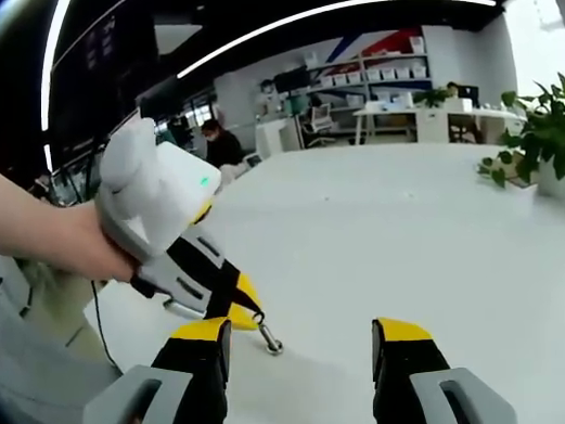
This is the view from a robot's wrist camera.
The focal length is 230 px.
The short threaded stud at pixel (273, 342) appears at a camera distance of 249 mm.
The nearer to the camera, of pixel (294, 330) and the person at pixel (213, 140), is pixel (294, 330).
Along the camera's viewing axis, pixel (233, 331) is 298 mm out.
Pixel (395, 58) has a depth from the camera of 3457 mm.
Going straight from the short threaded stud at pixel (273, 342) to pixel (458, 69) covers 5173 mm.
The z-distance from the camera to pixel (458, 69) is 2814 mm.
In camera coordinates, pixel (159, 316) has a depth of 355 mm.
